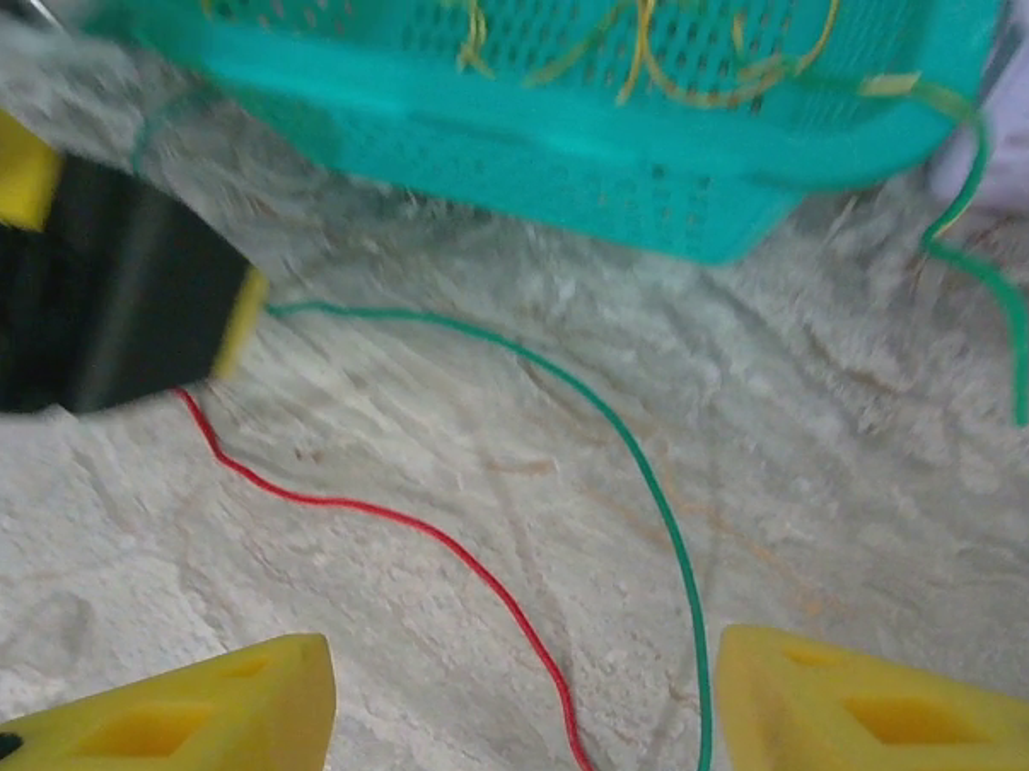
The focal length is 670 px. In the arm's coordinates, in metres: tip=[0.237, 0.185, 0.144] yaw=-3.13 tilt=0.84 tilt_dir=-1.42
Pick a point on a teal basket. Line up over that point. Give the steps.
Teal basket: at (357, 81)
Where the gripper would land: (586, 672)
Offset right in the image ≈ -0.042 m
Offset up in the image ≈ 0.138 m
Image right, in the arm's axes = (cos(yaw), sin(yaw)) = (cos(-3.13), sin(-3.13)) = (-1.000, -0.012)
Image up, in the arm's axes = (-sin(yaw), cos(yaw)) = (0.012, -1.000)
Move = offset right × image right + offset up × image up = -0.042 × (-1.000, -0.012) + 0.138 × (0.012, -1.000) = (0.044, -0.137) m
New position = tip + move = (0.237, 0.185) + (0.044, -0.137) = (0.281, 0.048) m
Length of the move = √(0.044² + (-0.137)²) = 0.144 m
Lined up before moving (within 0.02 m)? 0.144 ≥ 0.02, so no
